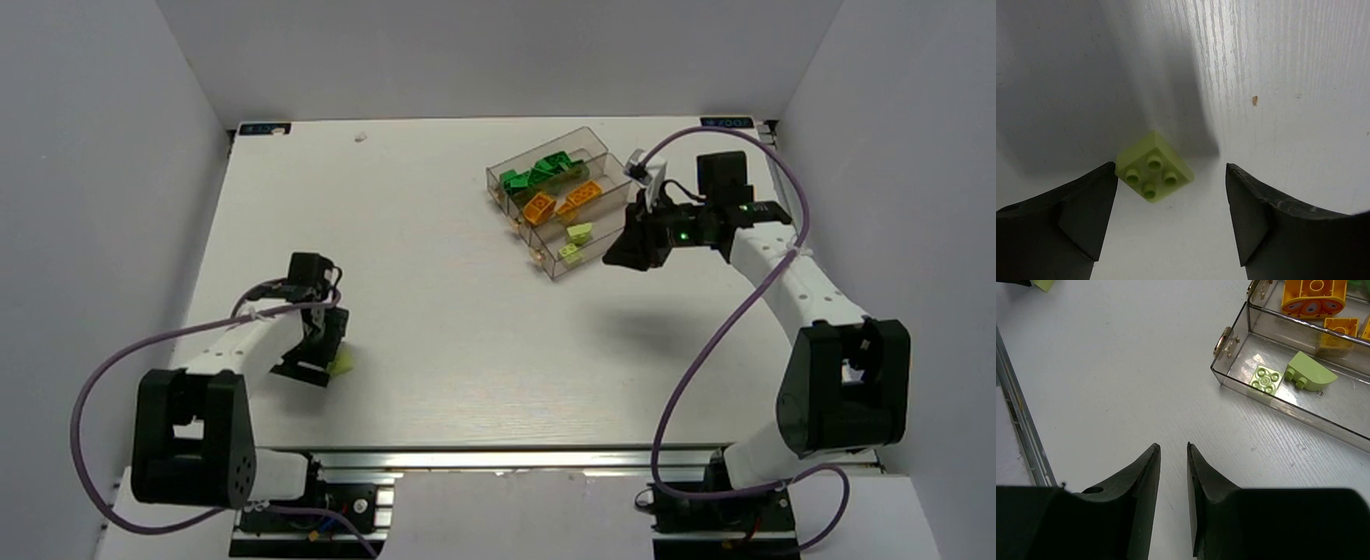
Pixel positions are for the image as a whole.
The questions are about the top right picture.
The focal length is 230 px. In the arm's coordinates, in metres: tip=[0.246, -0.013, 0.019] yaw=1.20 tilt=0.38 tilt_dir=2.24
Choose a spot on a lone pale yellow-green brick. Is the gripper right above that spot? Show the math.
Lone pale yellow-green brick: at (1154, 175)
Spot straight below the gripper: (1170, 167)
Error right in the image ≈ -0.011 m
Error up in the image ≈ 0.004 m
Image right, in the arm's axes = (cos(yaw), sin(yaw)) = (cos(1.20), sin(1.20)) = (0.362, 0.932)
Image up, in the arm's axes = (-sin(yaw), cos(yaw)) = (-0.932, 0.362)
Move = error right × image right + error up × image up = -0.011 × (0.362, 0.932) + 0.004 × (-0.932, 0.362) = (-0.008, -0.009) m
Goal = tip + move = (0.246, -0.013) + (-0.008, -0.009) = (0.238, -0.022) m
Distance to move = √((-0.008)² + (-0.009)²) = 0.012 m
Lined up (within 0.02 m)? 0.012 < 0.02, so yes
